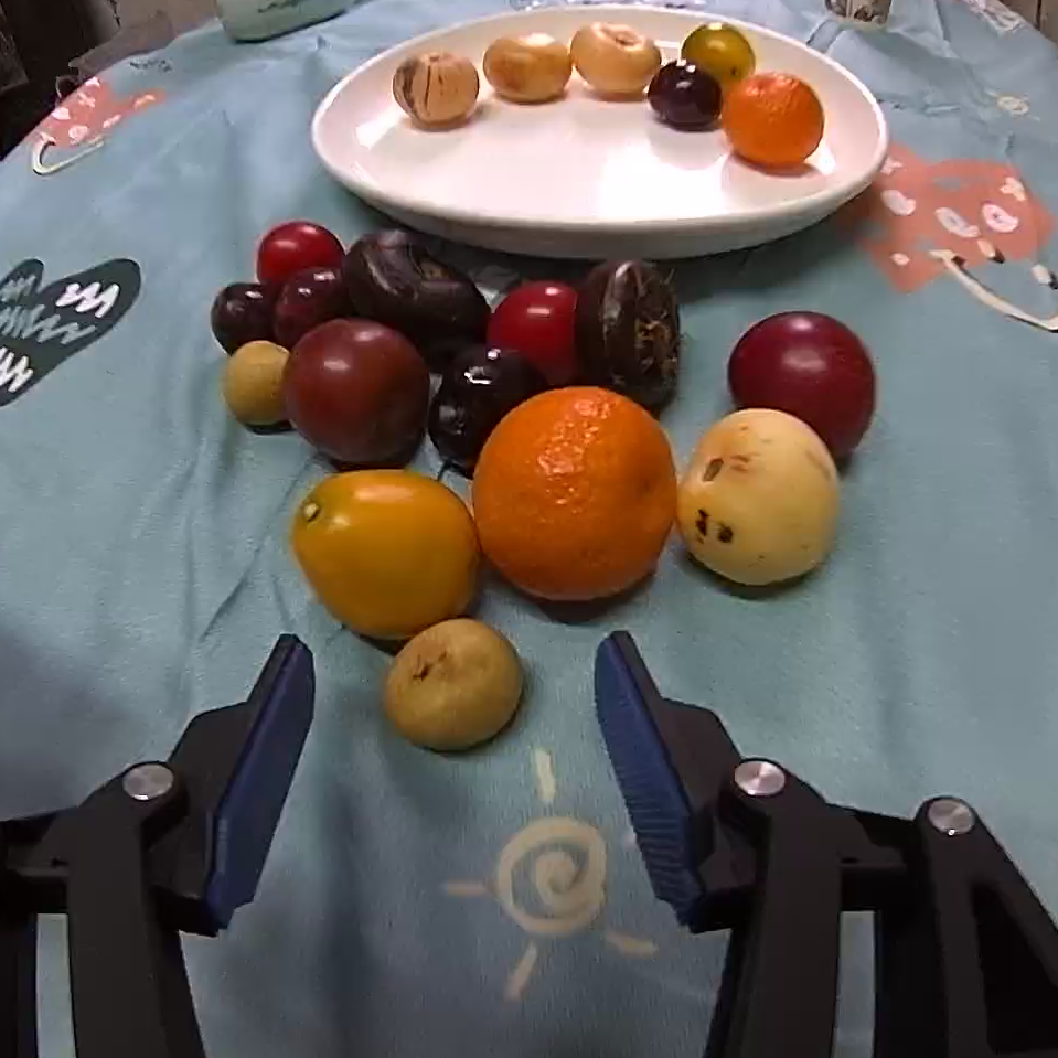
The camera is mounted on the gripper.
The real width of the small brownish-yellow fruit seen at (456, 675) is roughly 28 millimeters.
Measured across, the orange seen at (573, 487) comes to 43 millimeters.
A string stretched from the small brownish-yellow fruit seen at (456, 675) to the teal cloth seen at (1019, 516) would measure 161 millimeters.
